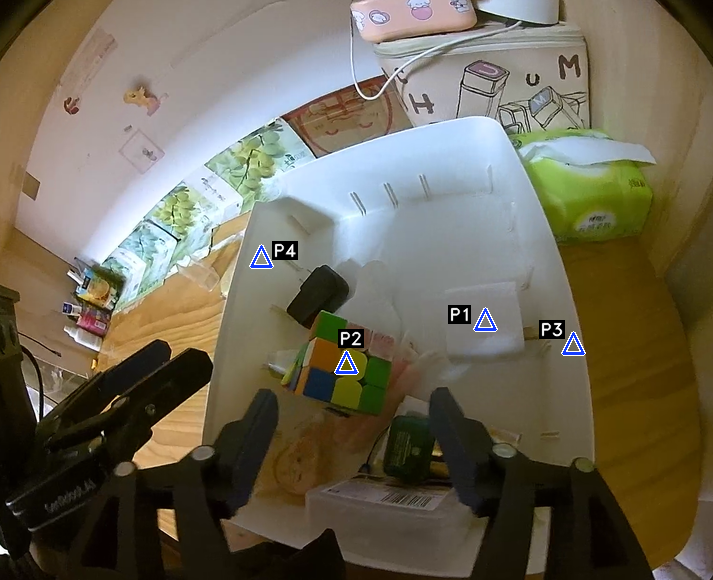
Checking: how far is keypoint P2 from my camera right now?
Looks like 175 mm.

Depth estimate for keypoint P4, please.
About 273 mm.

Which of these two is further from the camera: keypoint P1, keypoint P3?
Keypoint P1 is further away.

